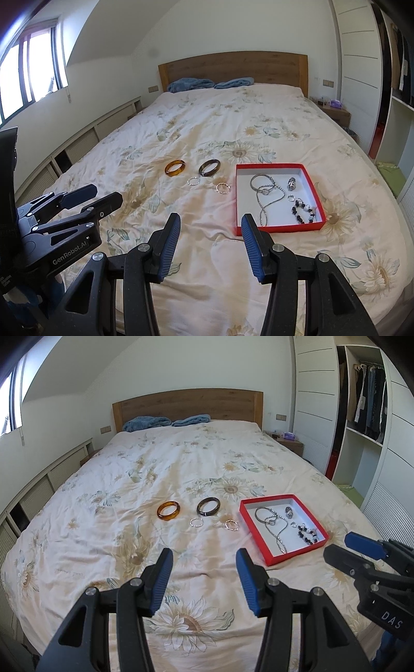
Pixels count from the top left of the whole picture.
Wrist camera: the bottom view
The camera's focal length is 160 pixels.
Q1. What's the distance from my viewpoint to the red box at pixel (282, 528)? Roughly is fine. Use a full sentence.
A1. By my estimate, the red box at pixel (282, 528) is 415mm from the camera.

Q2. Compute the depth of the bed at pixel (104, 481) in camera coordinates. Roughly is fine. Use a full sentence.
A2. Relative to the camera, the bed at pixel (104, 481) sits at a depth of 698mm.

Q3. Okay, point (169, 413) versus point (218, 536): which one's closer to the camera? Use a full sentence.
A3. Of point (218, 536) and point (169, 413), the one nearer the lens is point (218, 536).

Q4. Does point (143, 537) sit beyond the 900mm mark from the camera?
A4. no

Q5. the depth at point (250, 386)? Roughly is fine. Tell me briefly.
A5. The range from the camera to point (250, 386) is 1467mm.

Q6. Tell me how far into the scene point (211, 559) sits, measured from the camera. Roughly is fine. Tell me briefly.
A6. The z-distance from the camera to point (211, 559) is 351mm.

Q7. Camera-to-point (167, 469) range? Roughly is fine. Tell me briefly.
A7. Point (167, 469) lies at roughly 670mm from the camera.

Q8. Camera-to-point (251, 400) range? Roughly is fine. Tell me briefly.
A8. The camera is separated from point (251, 400) by 1558mm.

